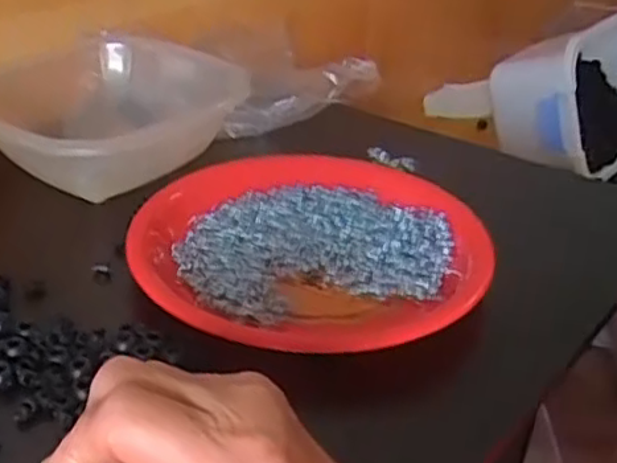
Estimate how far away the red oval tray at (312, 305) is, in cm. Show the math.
Opposite edges: (126, 253), (494, 253)
Actual size ~ 24.2 cm
Size in the image = 494 - 126 = 368 px
Focal length ~ 760 px
Depth = focal length * actual size / size in the image = 760 * 24.2 / 368 = 50.0 cm
